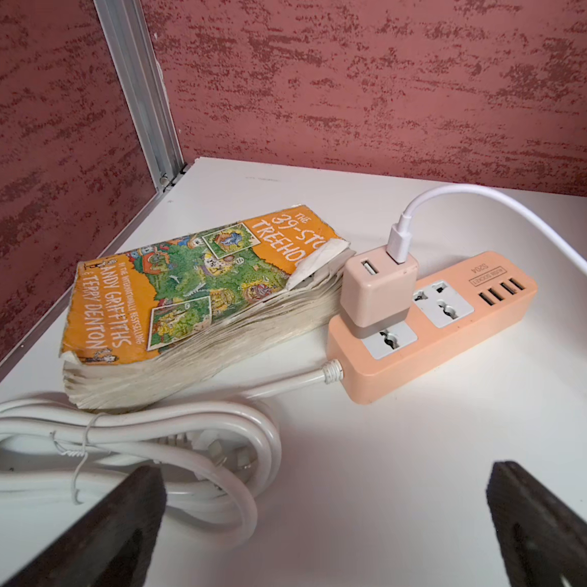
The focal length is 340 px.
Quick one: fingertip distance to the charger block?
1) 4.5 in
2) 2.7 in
1
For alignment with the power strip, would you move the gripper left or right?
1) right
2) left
1
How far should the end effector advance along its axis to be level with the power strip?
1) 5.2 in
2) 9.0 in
1
